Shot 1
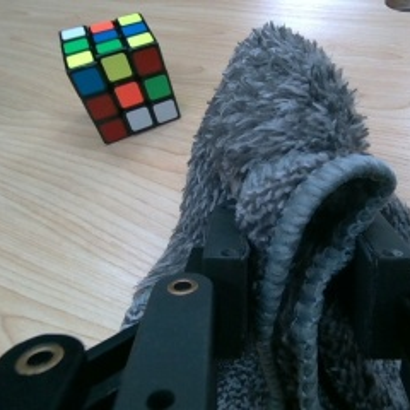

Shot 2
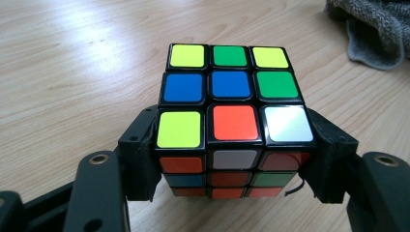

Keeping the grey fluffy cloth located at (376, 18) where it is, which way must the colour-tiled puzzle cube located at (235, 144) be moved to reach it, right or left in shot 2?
Right.

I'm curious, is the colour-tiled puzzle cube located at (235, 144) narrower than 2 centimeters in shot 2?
No.

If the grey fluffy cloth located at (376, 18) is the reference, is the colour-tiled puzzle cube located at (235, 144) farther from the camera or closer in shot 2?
Closer.

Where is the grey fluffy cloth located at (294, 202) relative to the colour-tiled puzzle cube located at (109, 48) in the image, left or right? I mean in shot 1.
Right.

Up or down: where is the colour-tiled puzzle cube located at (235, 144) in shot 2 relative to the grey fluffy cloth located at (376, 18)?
Down.

